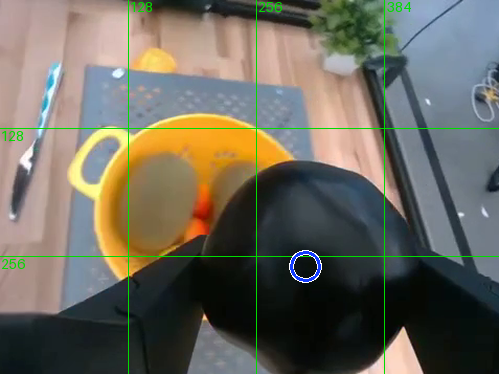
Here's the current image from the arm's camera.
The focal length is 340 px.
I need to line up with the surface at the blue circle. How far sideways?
0.3 cm left
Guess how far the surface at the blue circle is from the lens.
about 7.5 cm
